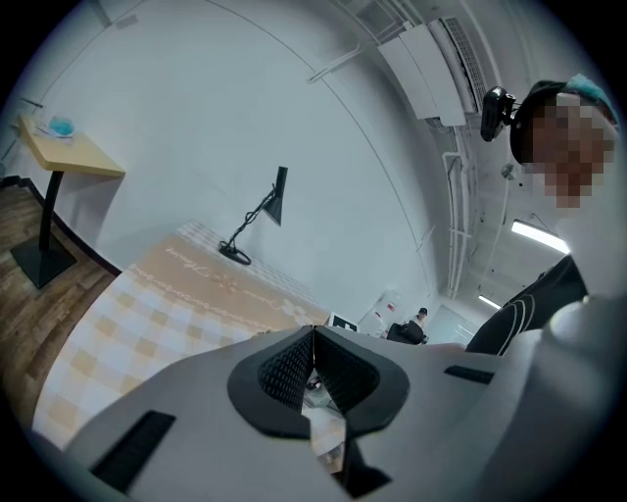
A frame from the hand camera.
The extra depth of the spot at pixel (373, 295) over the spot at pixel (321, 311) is 102 centimeters.
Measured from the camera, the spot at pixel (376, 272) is 178 centimeters away.
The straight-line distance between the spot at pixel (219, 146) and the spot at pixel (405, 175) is 184 centimeters.
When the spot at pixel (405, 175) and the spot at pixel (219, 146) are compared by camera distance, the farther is the spot at pixel (405, 175).
